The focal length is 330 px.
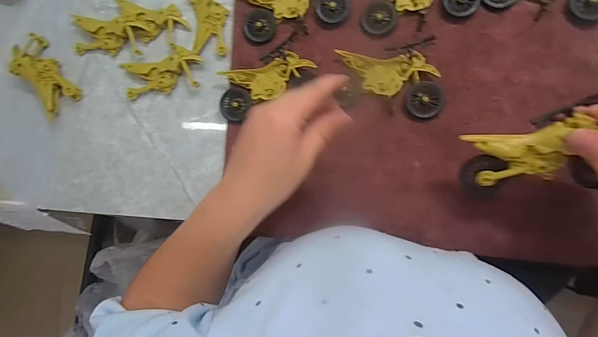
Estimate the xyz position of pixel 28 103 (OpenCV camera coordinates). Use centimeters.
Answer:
(-34.9, -8.4, 41.5)

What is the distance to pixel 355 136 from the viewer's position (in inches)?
14.10

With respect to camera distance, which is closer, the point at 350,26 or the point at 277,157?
the point at 277,157

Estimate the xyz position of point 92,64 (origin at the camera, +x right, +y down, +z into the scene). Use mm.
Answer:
(-260, -130, 406)

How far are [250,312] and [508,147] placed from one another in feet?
0.822

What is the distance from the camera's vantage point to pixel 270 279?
10.91 inches

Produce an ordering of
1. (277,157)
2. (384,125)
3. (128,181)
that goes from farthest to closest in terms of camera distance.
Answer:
(128,181), (384,125), (277,157)

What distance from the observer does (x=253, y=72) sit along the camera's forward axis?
1.213 ft

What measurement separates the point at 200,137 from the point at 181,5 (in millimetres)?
164

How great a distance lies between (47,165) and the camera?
40.0cm

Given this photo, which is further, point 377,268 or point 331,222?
point 331,222

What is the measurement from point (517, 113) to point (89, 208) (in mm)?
494

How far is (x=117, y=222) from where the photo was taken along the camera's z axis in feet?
2.910

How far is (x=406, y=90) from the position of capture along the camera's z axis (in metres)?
0.353

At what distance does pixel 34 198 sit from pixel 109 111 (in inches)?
5.59

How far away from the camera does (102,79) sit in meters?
0.404

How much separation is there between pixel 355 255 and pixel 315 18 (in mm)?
258

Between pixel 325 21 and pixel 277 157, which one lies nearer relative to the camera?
pixel 277 157

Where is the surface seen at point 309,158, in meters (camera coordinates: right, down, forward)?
(0.008, -0.008, 0.272)

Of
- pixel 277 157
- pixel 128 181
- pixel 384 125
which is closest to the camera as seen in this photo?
pixel 277 157

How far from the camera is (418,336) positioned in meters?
0.223

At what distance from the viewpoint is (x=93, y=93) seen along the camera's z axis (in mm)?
405

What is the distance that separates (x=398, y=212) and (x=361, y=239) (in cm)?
7.6
